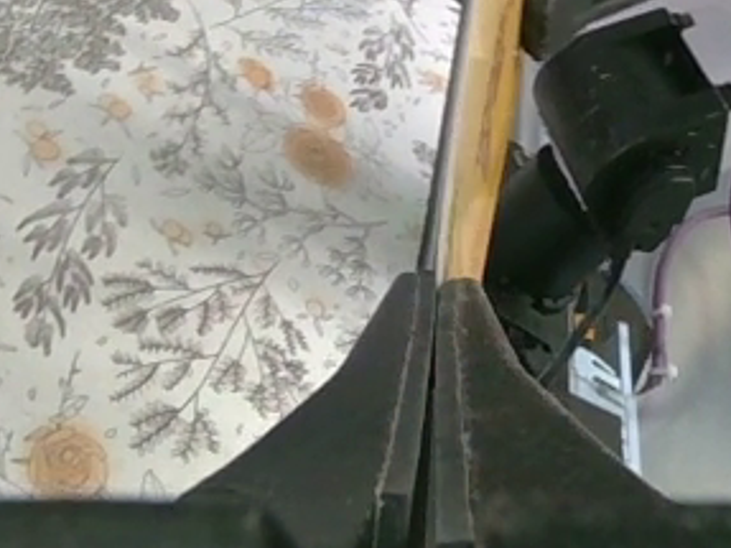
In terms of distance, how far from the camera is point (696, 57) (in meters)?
0.47

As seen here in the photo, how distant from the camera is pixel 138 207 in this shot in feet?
1.52

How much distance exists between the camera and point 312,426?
0.09 m

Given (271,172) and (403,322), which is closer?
(403,322)

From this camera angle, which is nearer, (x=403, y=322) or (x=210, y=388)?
(x=403, y=322)

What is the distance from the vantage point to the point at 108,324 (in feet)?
1.38

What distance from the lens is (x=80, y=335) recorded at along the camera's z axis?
0.41 metres

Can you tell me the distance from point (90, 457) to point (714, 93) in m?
0.29

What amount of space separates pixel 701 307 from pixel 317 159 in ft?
0.89

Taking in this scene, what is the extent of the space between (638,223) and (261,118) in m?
0.19

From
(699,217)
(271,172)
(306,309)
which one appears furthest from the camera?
(699,217)

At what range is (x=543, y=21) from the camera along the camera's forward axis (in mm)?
188

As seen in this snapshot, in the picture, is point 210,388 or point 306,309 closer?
point 210,388

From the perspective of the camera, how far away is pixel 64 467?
37.7 centimetres

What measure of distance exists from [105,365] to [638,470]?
0.873ft

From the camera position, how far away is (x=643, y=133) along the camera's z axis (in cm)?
45.0

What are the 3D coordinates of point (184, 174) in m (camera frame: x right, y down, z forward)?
(-0.079, -0.045, 0.489)

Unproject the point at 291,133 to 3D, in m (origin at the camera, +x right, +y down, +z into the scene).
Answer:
(-0.036, -0.071, 0.548)

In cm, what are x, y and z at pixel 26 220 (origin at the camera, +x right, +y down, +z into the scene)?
(-12.8, -2.2, 42.9)

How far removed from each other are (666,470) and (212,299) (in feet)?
0.81

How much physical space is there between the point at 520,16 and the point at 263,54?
401 mm

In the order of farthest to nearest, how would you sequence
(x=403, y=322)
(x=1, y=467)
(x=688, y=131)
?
(x=688, y=131) > (x=1, y=467) > (x=403, y=322)

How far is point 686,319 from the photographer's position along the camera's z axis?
0.65m
